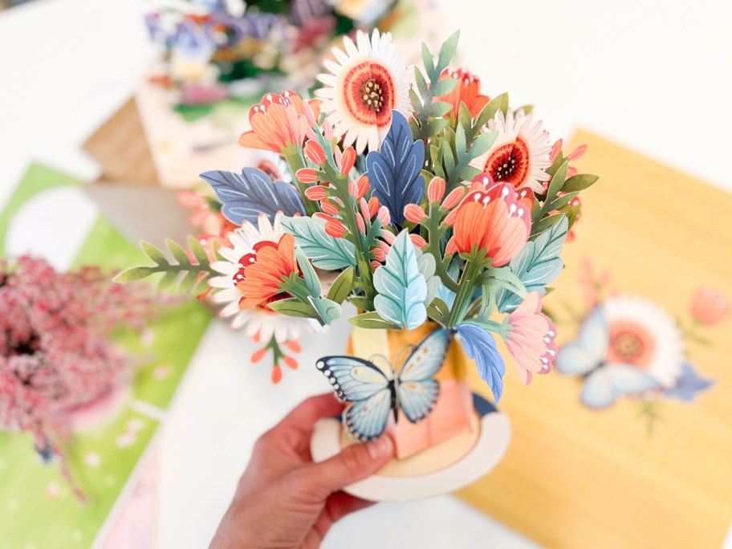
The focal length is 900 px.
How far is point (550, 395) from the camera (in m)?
0.604
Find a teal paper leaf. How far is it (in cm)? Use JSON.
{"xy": [401, 286], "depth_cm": 37.5}
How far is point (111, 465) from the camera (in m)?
0.622
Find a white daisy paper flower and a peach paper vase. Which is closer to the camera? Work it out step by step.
White daisy paper flower: pixel (231, 294), depth ≈ 42.7 cm
Peach paper vase: pixel (447, 376), depth ≈ 51.6 cm
Comparison: 42.7 < 51.6
Closer to the camera: white daisy paper flower
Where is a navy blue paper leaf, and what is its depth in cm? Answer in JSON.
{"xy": [397, 168], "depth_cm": 39.9}
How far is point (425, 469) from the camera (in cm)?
51.2
